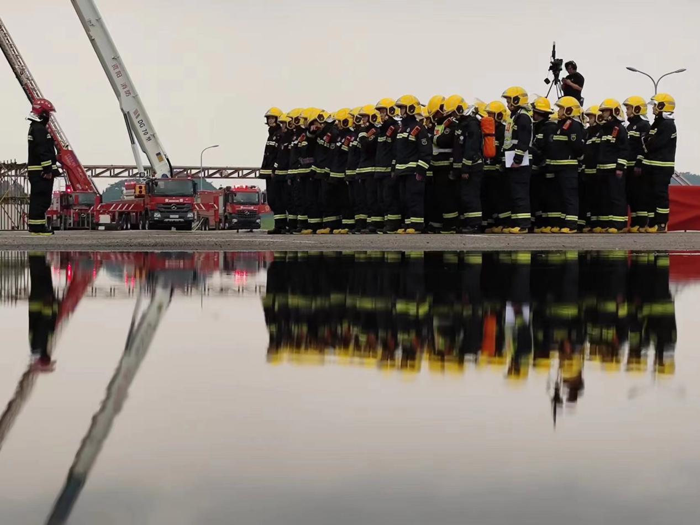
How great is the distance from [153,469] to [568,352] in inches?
120

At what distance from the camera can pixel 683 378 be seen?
5.66 m

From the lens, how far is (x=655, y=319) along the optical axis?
26.8 ft

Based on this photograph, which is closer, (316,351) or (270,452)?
(270,452)

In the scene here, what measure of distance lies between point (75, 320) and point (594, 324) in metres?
3.09

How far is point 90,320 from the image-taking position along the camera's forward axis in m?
8.06

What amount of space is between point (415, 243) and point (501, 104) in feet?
20.0

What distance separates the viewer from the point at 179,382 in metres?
5.43

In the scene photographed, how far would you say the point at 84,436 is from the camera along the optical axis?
422 cm

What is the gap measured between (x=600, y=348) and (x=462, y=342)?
27.1 inches

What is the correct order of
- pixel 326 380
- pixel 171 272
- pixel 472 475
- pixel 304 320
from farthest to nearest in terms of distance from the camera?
pixel 171 272 > pixel 304 320 > pixel 326 380 > pixel 472 475

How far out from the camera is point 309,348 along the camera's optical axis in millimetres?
6516

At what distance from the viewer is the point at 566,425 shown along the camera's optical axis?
4.42 metres

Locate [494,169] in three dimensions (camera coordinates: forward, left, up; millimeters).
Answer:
(23375, -2537, 1632)

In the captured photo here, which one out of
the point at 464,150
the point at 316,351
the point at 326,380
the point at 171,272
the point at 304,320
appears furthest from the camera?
the point at 464,150

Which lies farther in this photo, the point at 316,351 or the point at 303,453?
the point at 316,351

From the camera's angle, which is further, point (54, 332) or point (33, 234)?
point (33, 234)

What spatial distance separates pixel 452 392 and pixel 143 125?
40919mm

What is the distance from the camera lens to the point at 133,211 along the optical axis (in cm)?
5141

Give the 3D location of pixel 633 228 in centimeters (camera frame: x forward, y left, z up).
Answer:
(2441, -519, 62)

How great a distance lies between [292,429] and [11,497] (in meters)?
1.12

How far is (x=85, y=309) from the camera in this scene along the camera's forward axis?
8.82 m

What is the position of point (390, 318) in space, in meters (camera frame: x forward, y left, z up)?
(7.99, -0.24, -0.34)
